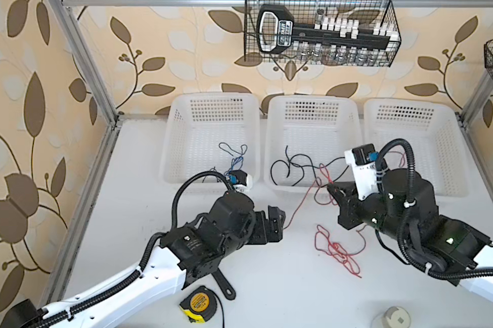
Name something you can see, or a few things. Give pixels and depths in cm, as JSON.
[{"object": "black socket set rail", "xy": [277, 28], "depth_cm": 84.8}, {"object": "yellow black tape measure", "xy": [198, 306], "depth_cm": 81.8}, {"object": "back black wire basket", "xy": [288, 21], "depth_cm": 83.3}]
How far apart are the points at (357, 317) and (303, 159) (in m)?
0.461
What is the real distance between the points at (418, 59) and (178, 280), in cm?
92.0
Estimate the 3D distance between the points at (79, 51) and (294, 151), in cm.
67.7
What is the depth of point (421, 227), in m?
0.538
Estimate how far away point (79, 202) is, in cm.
108.6
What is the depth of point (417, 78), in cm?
112.9
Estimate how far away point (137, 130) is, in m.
1.205
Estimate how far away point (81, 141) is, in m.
1.075
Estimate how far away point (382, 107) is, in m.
1.131
